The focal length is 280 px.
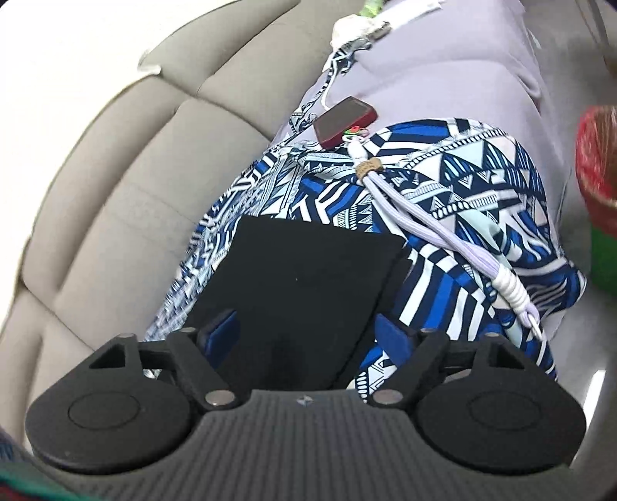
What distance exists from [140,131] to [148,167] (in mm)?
113

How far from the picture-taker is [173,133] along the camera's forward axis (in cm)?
59.8

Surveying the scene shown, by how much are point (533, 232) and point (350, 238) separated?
0.476 feet

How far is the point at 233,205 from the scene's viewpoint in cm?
47.6

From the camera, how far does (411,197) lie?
17.9cm

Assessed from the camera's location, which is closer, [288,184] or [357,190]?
[357,190]

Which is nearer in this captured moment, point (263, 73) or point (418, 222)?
point (418, 222)

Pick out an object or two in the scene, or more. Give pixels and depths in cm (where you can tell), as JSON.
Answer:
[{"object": "red phone", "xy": [345, 121], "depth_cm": 32.8}, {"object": "pants", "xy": [305, 285]}, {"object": "white braided cable", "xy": [444, 231]}]

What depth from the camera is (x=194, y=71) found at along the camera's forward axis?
0.650m

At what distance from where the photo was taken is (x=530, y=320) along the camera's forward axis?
0.130 metres

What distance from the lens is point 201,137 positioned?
24.17 inches

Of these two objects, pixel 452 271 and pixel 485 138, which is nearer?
pixel 452 271

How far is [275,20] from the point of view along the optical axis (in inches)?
29.41

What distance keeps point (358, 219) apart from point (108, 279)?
55.5 cm

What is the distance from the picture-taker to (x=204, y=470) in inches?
1.34

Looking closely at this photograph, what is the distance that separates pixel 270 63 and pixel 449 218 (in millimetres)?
769

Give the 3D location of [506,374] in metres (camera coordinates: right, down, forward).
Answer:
(0.051, 0.033, 0.055)

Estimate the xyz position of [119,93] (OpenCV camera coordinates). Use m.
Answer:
(-0.493, -0.396, 0.563)
